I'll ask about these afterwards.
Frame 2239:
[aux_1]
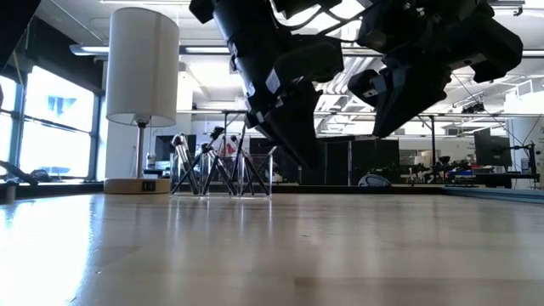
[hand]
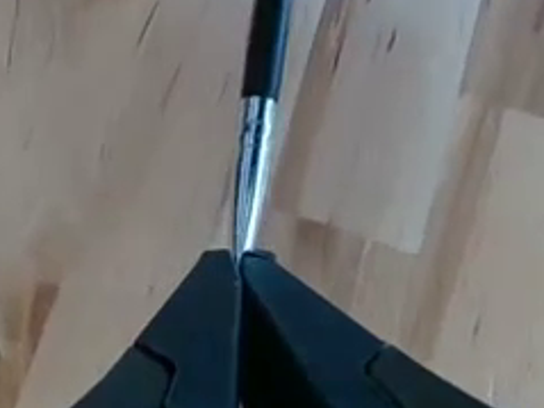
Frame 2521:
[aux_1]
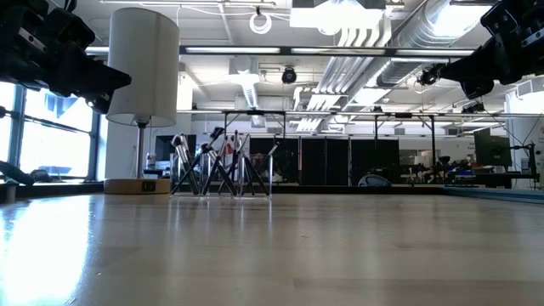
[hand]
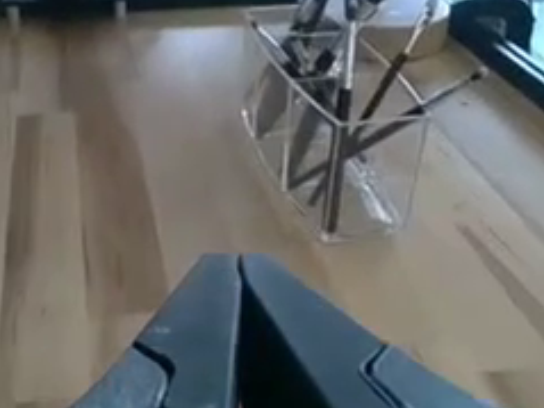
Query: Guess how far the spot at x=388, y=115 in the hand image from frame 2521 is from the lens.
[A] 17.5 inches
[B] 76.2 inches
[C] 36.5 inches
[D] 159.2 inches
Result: [A]
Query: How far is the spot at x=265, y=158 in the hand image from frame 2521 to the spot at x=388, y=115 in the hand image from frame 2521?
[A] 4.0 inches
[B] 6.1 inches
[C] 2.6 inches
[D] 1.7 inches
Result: [A]
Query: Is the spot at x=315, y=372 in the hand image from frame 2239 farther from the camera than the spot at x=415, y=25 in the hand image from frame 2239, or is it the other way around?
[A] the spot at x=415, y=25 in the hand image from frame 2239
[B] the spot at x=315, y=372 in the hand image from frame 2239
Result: [A]
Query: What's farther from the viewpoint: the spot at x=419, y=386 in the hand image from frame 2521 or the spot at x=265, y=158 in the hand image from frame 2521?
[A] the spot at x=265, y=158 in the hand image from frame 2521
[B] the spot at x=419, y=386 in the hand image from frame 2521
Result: [A]
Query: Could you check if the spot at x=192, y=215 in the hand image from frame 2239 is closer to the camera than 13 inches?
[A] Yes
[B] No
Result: [A]
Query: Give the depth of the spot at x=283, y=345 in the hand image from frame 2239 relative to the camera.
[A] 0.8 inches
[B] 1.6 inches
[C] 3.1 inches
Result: [C]
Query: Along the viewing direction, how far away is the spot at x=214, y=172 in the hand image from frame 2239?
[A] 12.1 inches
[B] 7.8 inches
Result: [B]
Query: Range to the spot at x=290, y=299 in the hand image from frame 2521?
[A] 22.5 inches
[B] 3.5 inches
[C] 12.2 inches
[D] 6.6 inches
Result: [B]
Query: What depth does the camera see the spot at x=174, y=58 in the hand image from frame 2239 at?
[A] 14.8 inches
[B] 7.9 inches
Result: [B]
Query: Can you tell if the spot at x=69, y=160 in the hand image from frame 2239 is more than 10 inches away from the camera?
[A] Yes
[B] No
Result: [B]
